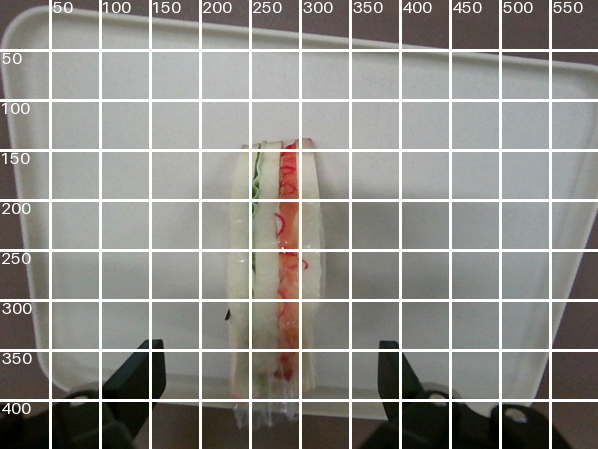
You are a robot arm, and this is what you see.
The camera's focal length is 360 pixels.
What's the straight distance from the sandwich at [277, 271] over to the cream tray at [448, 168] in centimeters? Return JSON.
{"answer_cm": 13.9}

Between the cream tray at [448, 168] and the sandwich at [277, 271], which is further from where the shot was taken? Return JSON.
{"answer": "cream tray"}

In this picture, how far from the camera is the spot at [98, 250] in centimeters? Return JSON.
{"answer_cm": 25.6}

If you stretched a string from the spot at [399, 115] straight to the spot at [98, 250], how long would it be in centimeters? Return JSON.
{"answer_cm": 22.5}

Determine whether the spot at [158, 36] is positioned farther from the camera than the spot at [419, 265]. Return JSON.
{"answer": false}

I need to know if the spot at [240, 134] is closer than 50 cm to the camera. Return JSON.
{"answer": true}

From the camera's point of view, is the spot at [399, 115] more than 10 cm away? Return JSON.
{"answer": true}

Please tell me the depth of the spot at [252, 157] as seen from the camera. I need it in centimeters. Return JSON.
{"answer_cm": 21.7}

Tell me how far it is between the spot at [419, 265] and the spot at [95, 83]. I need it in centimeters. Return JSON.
{"answer_cm": 24.4}

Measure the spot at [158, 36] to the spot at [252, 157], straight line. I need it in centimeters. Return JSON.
{"answer_cm": 9.3}

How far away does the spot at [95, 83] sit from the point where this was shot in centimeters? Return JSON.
{"answer_cm": 22.4}

